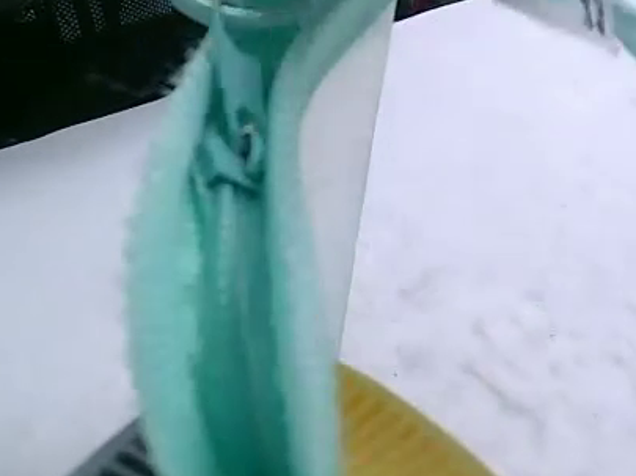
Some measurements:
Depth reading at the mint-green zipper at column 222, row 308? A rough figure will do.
0.13 meters
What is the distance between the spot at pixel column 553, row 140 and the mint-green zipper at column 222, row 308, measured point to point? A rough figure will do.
0.34 meters
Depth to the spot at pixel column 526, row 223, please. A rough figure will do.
0.37 meters
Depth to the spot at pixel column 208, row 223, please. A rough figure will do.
0.13 meters
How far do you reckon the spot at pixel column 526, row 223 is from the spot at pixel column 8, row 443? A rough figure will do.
0.27 meters
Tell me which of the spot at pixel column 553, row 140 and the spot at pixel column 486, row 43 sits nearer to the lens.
the spot at pixel column 553, row 140
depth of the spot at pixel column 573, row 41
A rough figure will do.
0.51 meters
